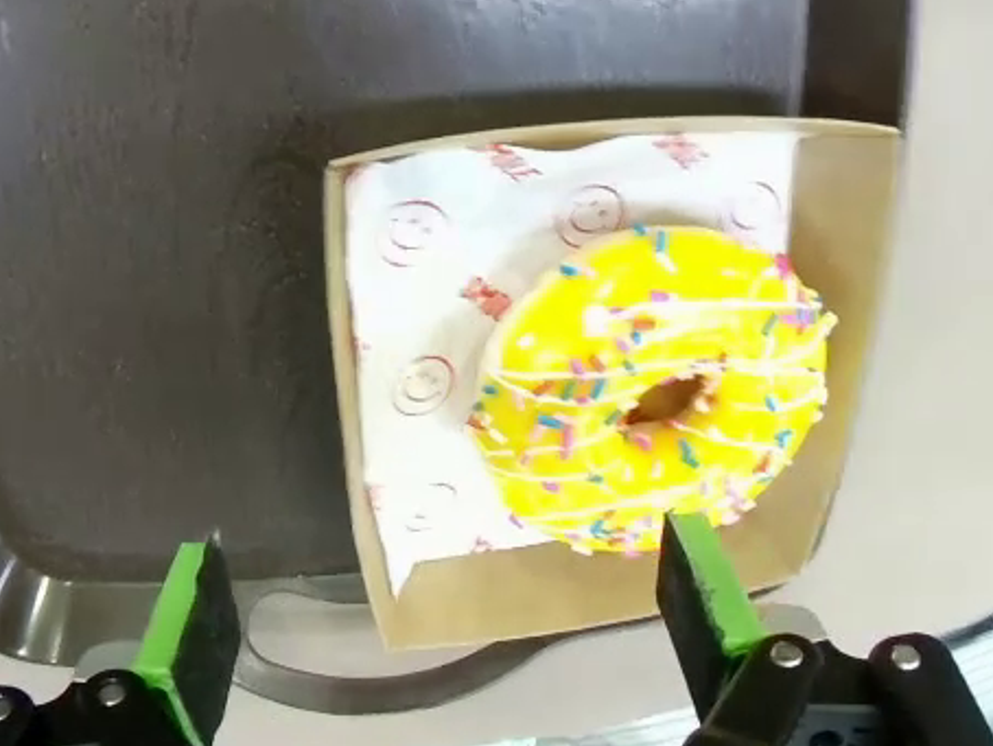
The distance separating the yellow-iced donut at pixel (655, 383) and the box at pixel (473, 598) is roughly 3.5 in.
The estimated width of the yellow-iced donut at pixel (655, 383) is 3.6 in.
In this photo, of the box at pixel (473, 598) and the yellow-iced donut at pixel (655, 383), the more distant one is the box.
